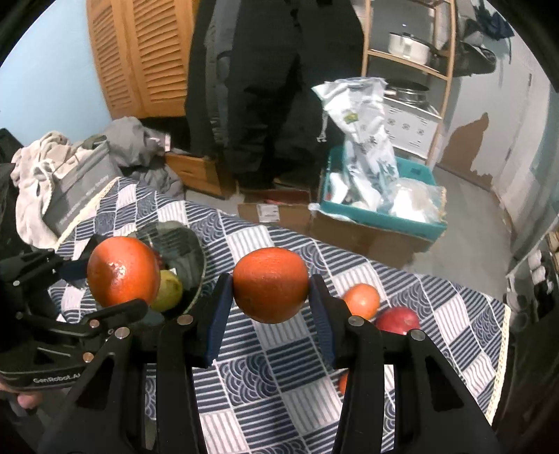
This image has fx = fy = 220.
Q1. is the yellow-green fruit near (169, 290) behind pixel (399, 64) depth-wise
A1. no

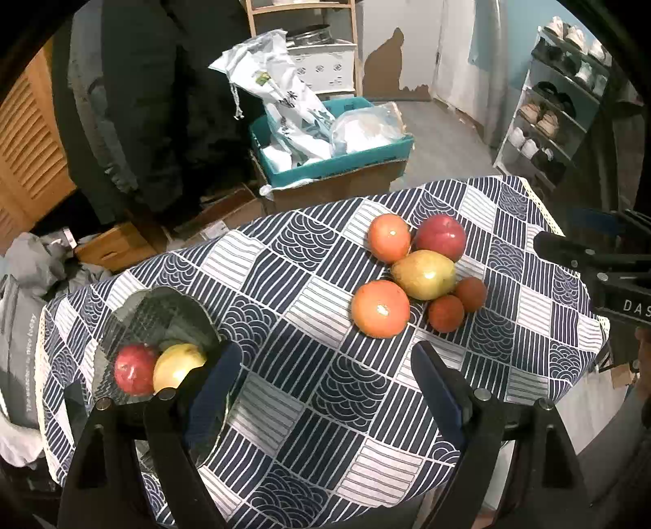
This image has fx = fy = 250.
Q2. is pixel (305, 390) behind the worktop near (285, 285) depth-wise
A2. no

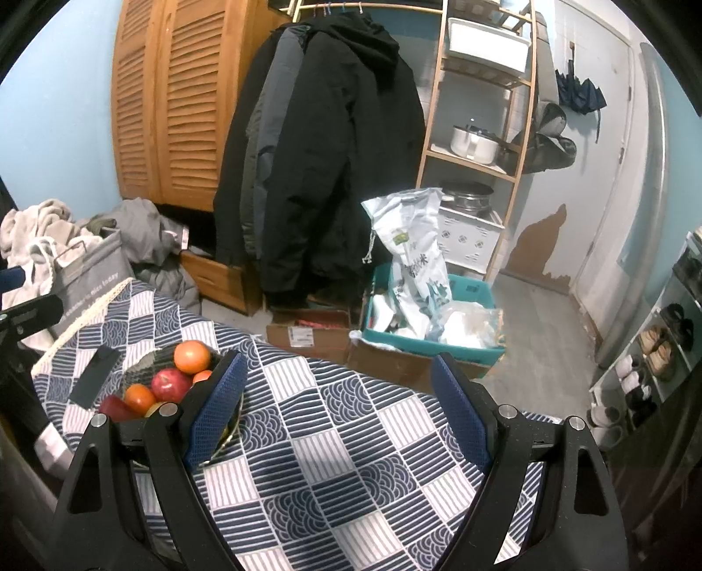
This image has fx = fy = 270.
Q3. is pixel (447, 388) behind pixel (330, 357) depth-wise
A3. no

